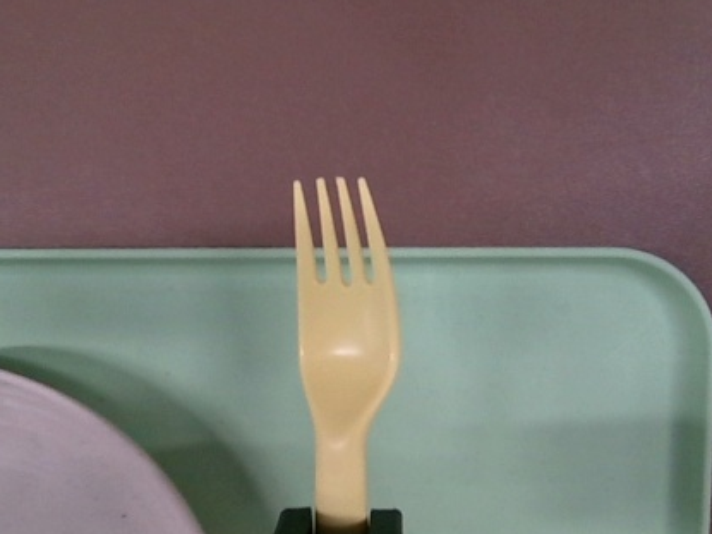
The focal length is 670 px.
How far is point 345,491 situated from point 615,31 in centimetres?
17.3

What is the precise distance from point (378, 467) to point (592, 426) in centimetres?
7.6

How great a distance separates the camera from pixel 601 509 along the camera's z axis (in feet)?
0.73

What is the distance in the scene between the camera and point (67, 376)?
24.0cm

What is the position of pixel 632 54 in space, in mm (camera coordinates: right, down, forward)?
(92, -71, 220)

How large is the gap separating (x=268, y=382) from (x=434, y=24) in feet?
0.44

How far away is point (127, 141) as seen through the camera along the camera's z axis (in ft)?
0.78

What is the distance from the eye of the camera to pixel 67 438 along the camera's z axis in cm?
23.7

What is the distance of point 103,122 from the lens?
0.24m

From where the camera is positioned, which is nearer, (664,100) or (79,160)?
(664,100)

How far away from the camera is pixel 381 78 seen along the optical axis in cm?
22.8

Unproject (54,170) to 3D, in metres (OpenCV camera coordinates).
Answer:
(-0.107, -0.034, 0.241)

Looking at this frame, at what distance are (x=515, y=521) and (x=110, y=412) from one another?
0.15m

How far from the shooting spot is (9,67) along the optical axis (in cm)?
24.1

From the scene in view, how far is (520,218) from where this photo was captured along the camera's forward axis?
0.23m

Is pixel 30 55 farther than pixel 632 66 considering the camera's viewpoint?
Yes

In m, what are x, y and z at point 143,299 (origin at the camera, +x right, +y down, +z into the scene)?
(-0.075, 0.012, 0.236)

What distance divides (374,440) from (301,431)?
0.03 m

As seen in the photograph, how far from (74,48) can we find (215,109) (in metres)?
0.05

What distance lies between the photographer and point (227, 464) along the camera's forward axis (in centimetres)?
23.6
